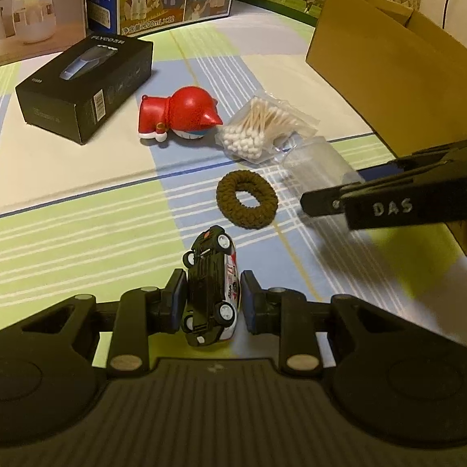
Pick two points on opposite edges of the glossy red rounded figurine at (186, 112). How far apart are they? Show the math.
Physical size ≈ 6.4 cm
Edge pixels: (139, 117), (216, 110)
Size in the image = sqrt((216 - 139)^2 + (117 - 110)^2) = 77 px
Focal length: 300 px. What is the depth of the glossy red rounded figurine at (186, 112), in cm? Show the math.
Depth = focal length * physical size / size in the image = 300 * 6.4 / 77 = 24.9 cm
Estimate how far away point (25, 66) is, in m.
0.308
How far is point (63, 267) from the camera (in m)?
0.184
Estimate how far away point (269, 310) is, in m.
0.100
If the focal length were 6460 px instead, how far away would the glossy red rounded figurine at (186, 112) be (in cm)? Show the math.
Depth = focal length * physical size / size in the image = 6460 * 6.4 / 77 = 536.9 cm
